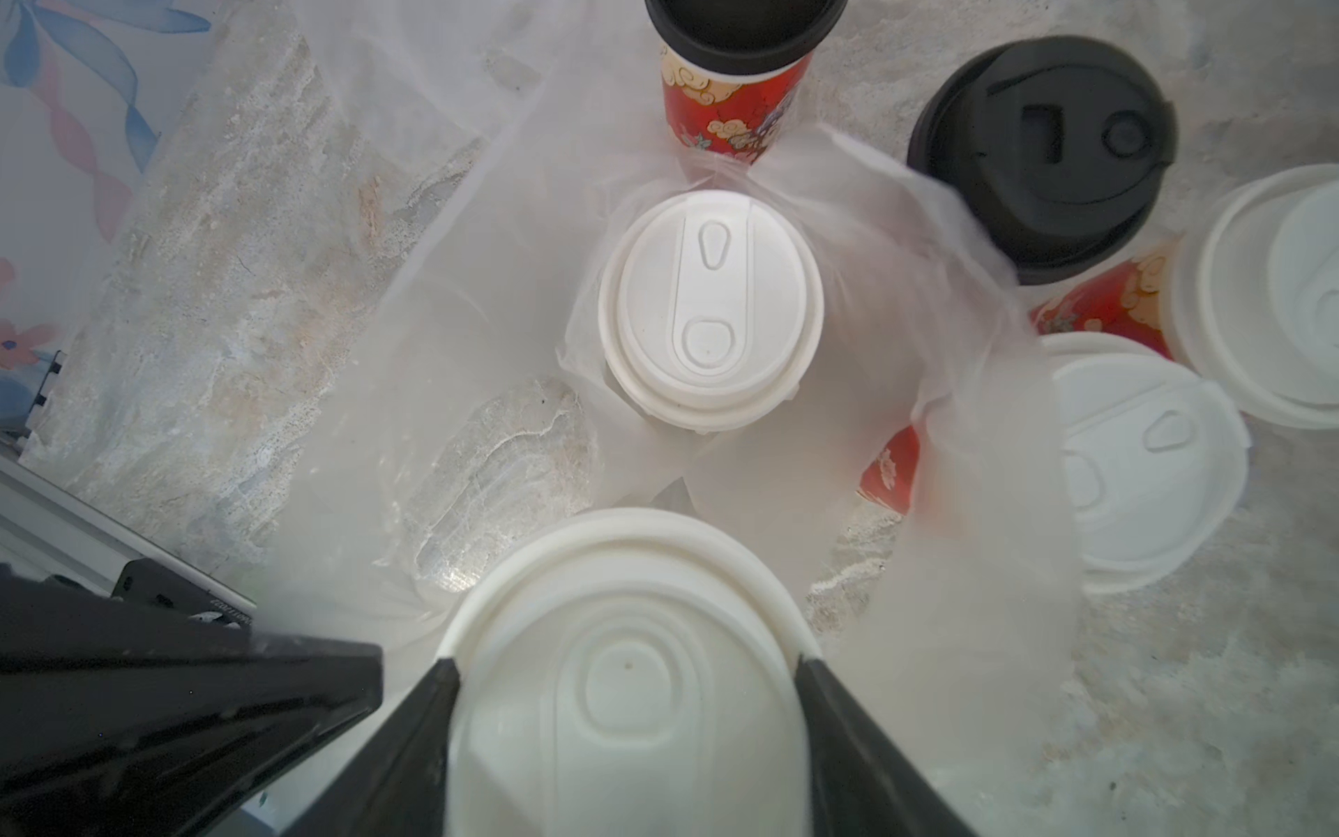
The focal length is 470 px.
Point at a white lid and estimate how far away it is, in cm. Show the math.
Pixel: (708, 280)
Edge pixels: (609, 260), (809, 360)
Span in the image = √((809 - 609)² + (360 - 260)²) = 224 px
Physical span ≈ 8.9 cm
Depth = focal length · physical span / span in the image = 470 · 8.9 / 224 = 18.7 cm
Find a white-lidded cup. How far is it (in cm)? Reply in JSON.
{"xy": [1155, 428], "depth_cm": 16.3}
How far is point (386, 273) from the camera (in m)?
0.385
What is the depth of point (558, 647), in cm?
8.7
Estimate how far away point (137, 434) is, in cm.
39.0
